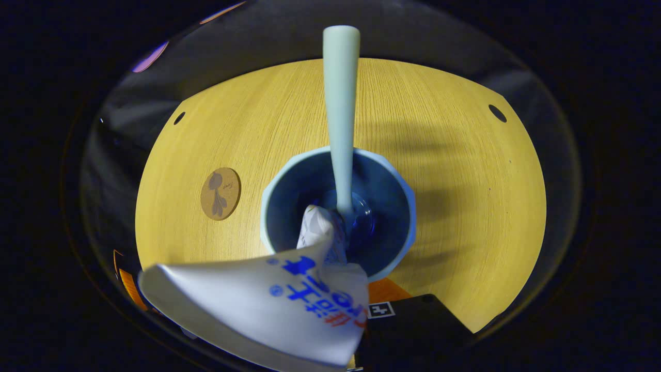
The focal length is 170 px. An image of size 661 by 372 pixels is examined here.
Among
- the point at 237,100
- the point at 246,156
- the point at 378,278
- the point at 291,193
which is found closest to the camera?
the point at 378,278

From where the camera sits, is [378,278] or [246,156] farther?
[246,156]

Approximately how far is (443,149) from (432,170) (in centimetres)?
4.5

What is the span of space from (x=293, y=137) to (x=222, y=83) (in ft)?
1.322

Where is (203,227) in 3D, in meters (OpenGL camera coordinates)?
(-0.193, -0.063, -0.191)

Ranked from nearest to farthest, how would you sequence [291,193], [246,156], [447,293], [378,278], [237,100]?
[378,278], [291,193], [447,293], [246,156], [237,100]

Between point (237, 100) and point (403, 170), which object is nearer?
point (403, 170)

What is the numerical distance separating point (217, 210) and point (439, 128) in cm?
34.3

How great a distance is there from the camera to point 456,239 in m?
0.148

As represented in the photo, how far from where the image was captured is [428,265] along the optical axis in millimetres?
145

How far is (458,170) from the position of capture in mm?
169

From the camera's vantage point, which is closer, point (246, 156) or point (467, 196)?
point (467, 196)

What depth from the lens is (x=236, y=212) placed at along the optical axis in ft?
0.625

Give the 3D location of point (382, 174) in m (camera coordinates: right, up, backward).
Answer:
(0.028, 0.010, -0.088)

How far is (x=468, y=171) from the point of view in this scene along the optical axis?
0.543 ft

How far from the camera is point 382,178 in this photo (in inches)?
3.56

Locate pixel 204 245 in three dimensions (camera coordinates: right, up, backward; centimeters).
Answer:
(-19.2, -9.5, -18.3)

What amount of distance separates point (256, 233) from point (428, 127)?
0.279 meters

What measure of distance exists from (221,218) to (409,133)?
28.3 centimetres

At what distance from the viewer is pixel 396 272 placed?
0.150 m

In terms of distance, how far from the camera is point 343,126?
6.3 centimetres

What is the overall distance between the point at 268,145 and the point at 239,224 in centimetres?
12.6

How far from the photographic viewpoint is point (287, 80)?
25.8cm
